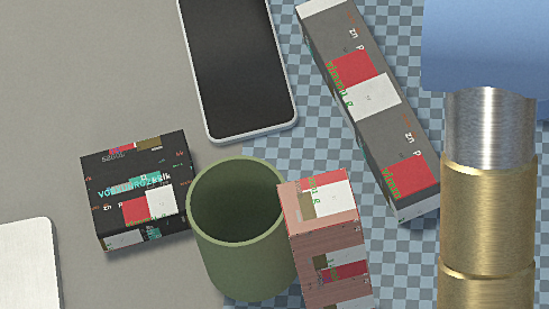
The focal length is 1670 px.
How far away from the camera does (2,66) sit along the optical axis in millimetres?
1385

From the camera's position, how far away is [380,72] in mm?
1291

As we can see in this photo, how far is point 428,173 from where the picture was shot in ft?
4.072

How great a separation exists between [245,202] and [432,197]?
0.463 ft

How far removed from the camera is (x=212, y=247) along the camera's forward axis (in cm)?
118.3

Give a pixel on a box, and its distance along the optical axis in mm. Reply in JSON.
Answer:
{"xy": [372, 103], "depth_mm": 1278}

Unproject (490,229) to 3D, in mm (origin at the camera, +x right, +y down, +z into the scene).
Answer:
(121, 42, 936)

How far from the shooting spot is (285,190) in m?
1.067

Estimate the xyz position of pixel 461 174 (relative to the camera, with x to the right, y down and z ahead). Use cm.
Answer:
(10.4, 1.1, 93.0)

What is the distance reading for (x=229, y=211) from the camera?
4.156 ft

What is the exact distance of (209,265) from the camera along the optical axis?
1224mm

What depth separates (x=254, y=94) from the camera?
1331mm
